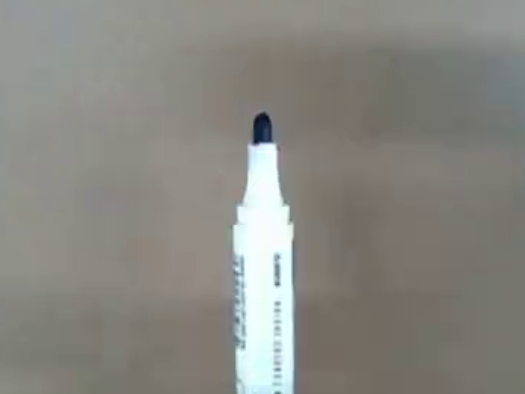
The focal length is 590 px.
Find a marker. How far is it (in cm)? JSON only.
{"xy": [263, 227], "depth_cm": 13.7}
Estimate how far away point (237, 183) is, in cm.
21.6
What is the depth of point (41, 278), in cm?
21.9
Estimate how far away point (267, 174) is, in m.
0.138
